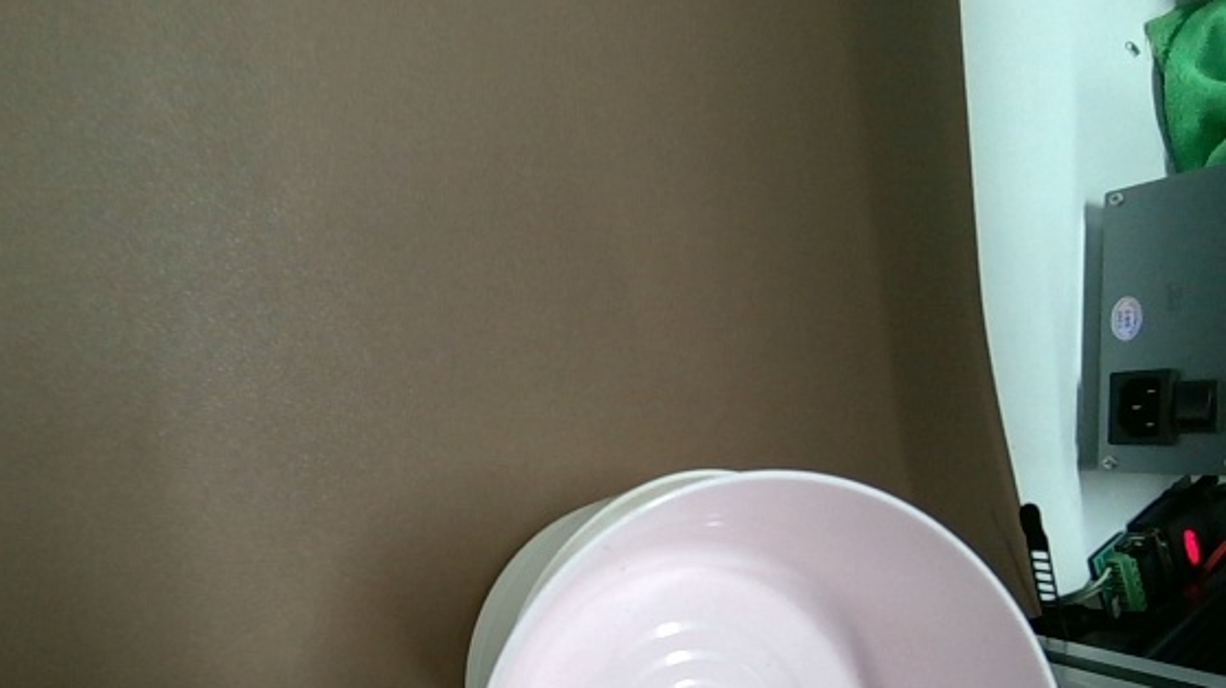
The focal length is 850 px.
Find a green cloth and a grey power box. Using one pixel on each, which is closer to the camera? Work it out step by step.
Green cloth: pixel (1189, 36), depth ≈ 37.1 cm
Grey power box: pixel (1161, 327), depth ≈ 33.4 cm
Depths: 33.4 < 37.1
Answer: grey power box
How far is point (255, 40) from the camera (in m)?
0.201
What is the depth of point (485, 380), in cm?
22.9
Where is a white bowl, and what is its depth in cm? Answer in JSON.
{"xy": [775, 682], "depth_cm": 21.0}
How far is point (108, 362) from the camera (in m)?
0.191
